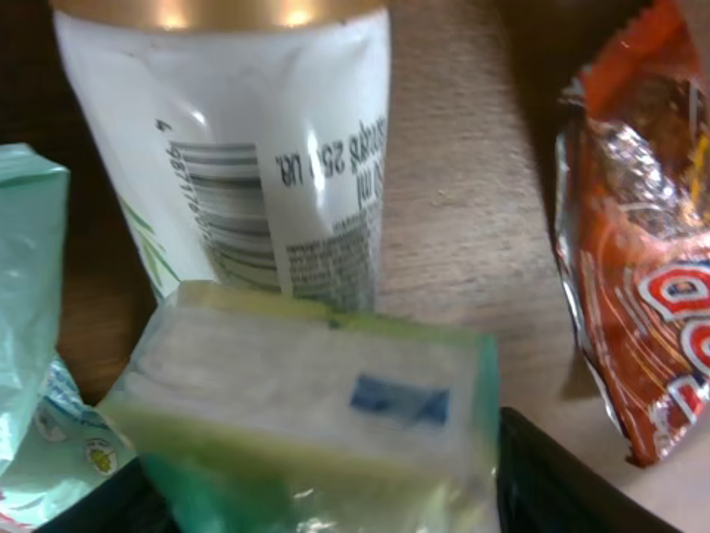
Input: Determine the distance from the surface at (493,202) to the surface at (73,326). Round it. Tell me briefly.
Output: Roughly 13 cm.
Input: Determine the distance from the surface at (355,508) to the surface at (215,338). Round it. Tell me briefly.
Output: Roughly 3 cm.
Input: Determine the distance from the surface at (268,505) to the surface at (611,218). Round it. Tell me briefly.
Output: Roughly 12 cm.
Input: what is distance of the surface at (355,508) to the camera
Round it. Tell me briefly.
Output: Maybe 7 cm.
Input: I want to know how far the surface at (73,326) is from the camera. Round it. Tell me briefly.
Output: About 14 cm.
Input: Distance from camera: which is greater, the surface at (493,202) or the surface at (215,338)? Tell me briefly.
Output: Looks like the surface at (493,202).
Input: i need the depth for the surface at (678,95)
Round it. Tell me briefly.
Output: 12 cm.
